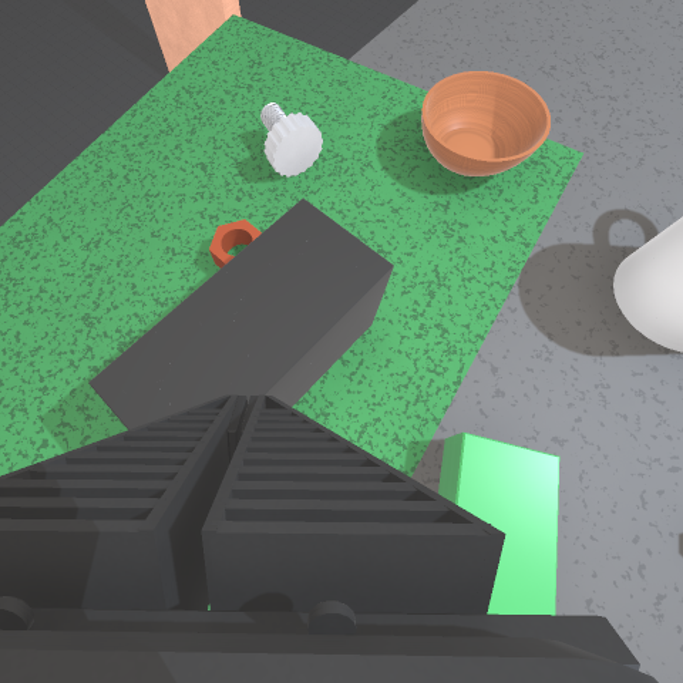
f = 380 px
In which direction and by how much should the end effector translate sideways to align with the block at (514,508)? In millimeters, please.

right by 132

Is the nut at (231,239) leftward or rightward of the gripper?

left

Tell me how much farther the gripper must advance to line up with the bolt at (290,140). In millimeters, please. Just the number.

256

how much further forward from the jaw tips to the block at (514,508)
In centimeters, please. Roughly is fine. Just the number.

8

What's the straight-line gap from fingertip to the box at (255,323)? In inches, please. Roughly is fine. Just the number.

4

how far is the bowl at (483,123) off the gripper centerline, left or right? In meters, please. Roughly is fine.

right by 0.18

